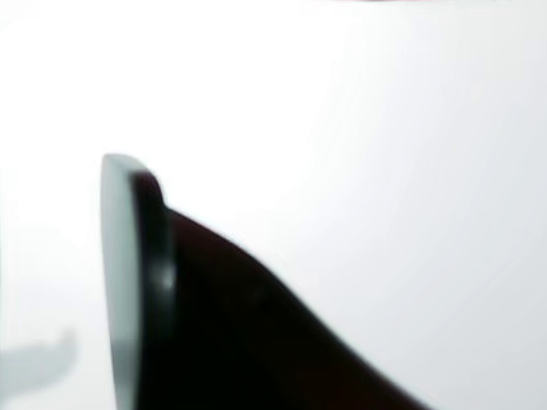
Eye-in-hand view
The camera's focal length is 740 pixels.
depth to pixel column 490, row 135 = 0.426m
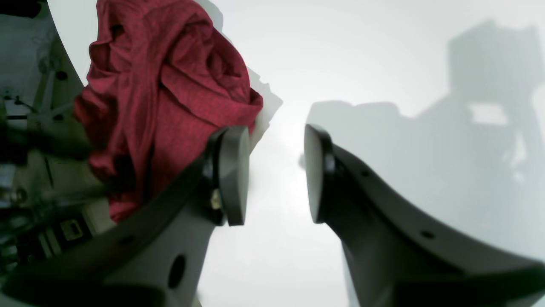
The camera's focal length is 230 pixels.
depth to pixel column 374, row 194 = 0.070m
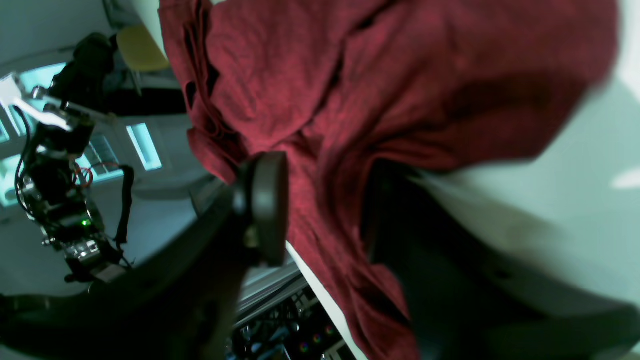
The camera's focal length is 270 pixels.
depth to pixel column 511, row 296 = 0.050m
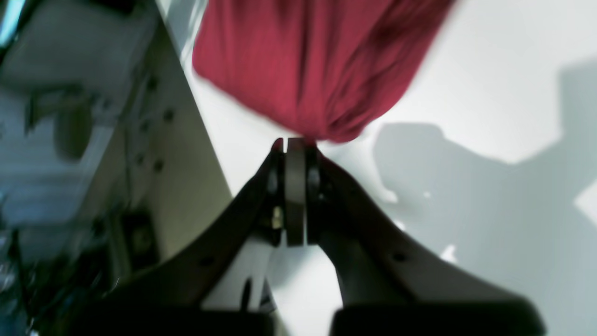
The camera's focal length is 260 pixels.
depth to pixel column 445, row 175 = 0.160m
